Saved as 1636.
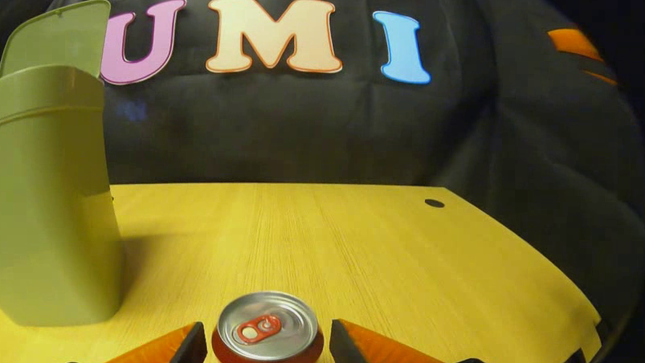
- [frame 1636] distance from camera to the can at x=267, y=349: 9.4 cm
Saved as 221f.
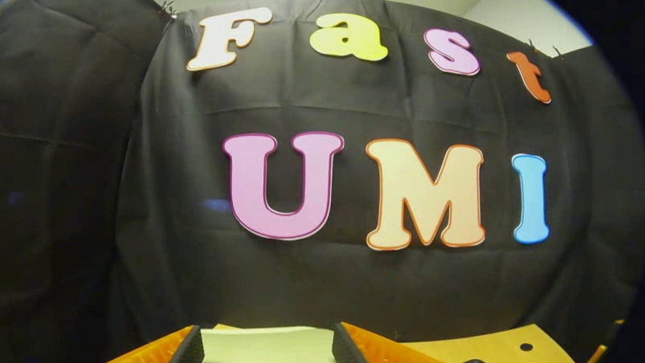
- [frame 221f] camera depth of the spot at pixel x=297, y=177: 63.5 cm
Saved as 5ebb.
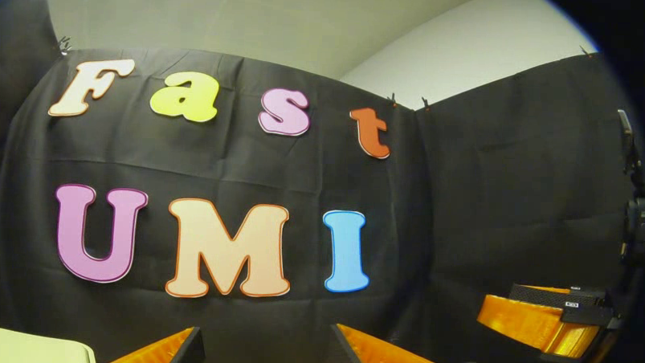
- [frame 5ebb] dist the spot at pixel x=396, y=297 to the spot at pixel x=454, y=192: 49.2 cm
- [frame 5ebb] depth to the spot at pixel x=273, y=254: 66.8 cm
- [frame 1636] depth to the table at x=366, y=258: 35.2 cm
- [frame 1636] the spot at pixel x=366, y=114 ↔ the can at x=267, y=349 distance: 67.4 cm
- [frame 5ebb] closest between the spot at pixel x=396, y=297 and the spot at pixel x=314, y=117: the spot at pixel x=396, y=297
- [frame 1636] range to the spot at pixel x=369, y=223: 46.8 cm
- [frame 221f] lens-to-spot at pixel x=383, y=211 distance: 61.6 cm
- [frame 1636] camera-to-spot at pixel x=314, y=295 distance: 26.1 cm
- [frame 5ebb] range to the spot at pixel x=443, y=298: 73.8 cm
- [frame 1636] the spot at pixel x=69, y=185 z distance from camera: 13.2 cm
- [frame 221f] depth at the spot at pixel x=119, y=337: 48.4 cm
